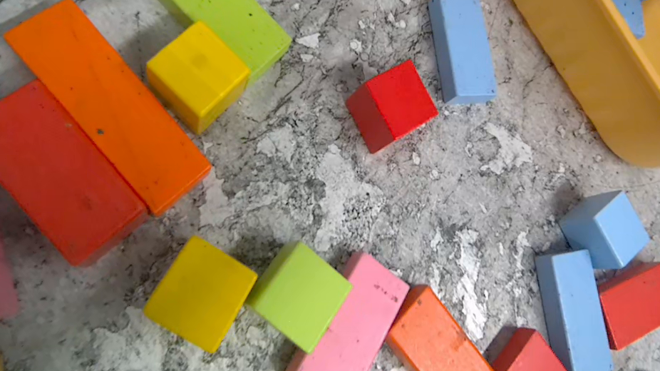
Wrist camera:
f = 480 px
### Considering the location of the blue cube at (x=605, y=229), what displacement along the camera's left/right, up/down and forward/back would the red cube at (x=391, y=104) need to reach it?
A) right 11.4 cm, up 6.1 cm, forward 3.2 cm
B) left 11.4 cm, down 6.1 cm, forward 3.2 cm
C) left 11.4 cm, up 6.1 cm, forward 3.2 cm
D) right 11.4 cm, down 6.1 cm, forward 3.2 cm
D)

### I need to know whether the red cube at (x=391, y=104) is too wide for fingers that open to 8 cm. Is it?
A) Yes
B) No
B)

